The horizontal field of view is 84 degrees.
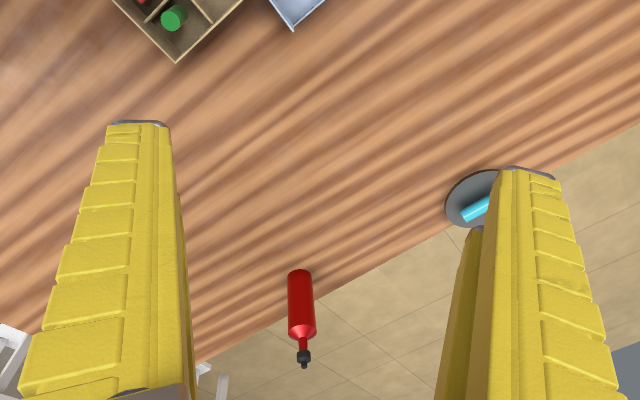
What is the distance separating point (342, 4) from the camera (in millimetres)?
516

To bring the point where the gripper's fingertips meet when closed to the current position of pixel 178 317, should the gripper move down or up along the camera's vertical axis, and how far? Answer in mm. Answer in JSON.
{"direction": "down", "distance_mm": 27}

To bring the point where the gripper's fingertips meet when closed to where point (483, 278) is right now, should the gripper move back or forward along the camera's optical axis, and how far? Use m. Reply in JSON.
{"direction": "back", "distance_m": 0.051}

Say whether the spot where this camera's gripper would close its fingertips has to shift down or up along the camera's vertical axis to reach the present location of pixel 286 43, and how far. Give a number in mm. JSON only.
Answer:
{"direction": "up", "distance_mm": 233}

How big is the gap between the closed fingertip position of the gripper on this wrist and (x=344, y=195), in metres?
0.580

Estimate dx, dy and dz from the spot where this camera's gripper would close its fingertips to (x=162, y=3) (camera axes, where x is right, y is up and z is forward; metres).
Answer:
(-0.210, 0.252, 0.319)

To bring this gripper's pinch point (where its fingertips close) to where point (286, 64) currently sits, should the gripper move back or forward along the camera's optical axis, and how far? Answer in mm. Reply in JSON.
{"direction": "forward", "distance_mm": 413}

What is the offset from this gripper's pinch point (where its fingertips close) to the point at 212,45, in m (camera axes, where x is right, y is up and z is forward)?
(-0.165, 0.227, 0.387)

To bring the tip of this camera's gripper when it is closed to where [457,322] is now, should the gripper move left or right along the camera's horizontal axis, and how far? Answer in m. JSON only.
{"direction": "right", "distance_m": 0.039}

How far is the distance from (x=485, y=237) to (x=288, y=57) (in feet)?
1.669

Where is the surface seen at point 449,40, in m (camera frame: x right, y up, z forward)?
(0.204, 0.251, 0.560)

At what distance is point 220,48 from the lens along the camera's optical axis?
537 mm

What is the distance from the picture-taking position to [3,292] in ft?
2.640

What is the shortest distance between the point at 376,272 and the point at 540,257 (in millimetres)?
2137

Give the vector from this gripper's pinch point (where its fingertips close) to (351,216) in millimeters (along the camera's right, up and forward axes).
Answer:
(63, -40, 614)

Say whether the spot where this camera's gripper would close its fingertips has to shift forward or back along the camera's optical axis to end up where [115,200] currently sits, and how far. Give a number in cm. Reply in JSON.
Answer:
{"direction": "back", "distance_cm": 5.7}

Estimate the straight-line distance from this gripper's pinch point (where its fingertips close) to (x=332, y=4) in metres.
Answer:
0.462

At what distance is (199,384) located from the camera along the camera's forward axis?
2.776m

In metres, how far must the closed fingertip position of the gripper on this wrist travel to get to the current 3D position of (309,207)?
0.590

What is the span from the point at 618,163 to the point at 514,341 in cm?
230.9
